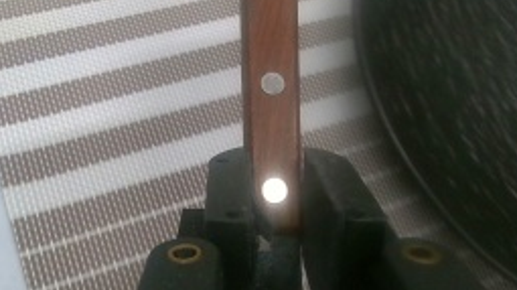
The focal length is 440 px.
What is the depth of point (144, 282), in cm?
6.6
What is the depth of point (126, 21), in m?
0.174
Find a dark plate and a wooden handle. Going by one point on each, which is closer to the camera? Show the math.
Dark plate: at (509, 37), depth ≈ 18.6 cm
Wooden handle: at (262, 96), depth ≈ 9.7 cm
Depths: 9.7 < 18.6
Closer to the camera: wooden handle
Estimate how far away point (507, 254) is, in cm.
14.4
